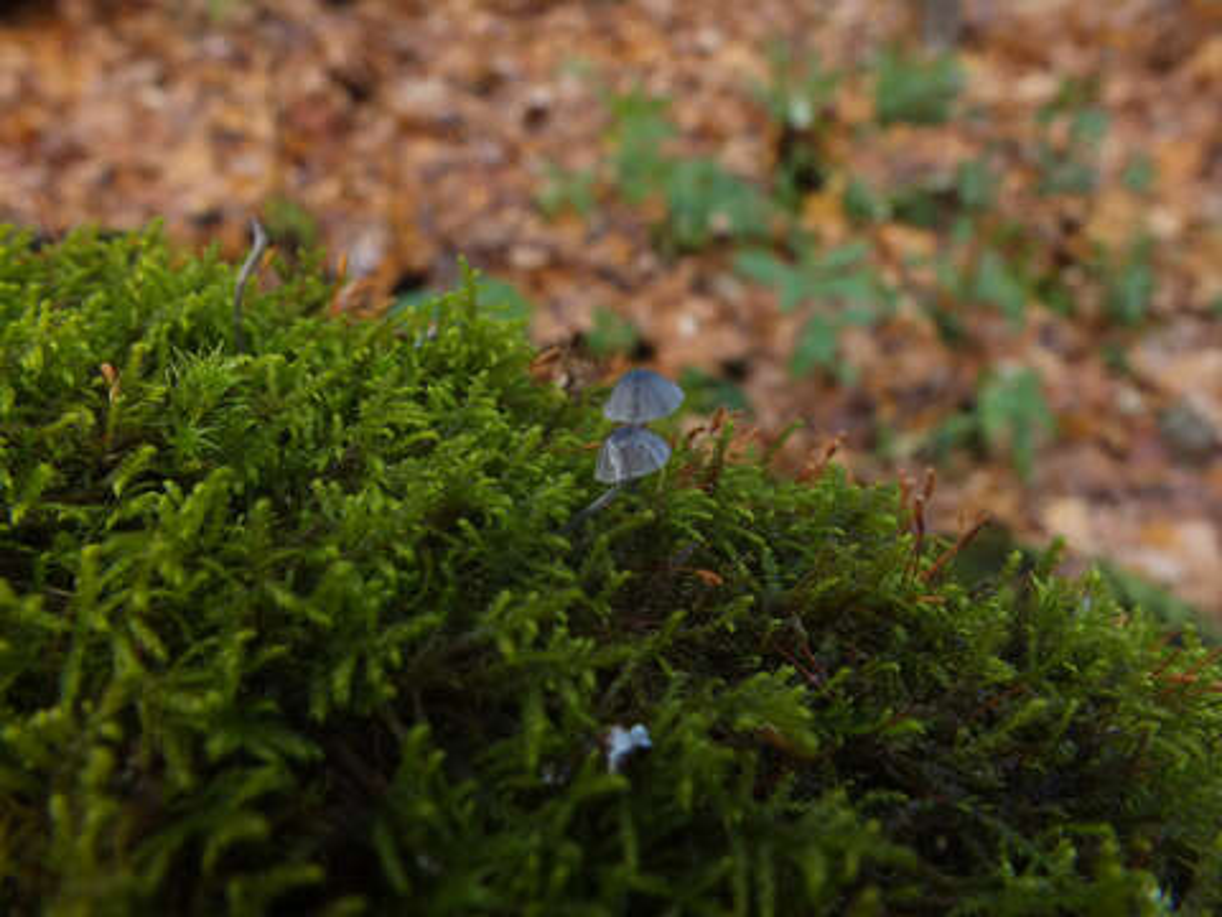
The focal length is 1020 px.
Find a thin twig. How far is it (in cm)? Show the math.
Location: (243, 281)
Edges: (238, 350), (258, 222)
Size in the image = sqrt((258 - 238)^2 + (350 - 222)^2) = 130 px
Physical size: about 1.8 cm
Distance = focal length * physical size / size in the image = 1020 * 1.8 / 130 = 14.1 cm
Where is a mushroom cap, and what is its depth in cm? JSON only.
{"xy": [642, 398], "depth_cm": 12.5}
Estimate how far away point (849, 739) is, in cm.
11.7
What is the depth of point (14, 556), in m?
0.115
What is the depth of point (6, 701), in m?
0.104
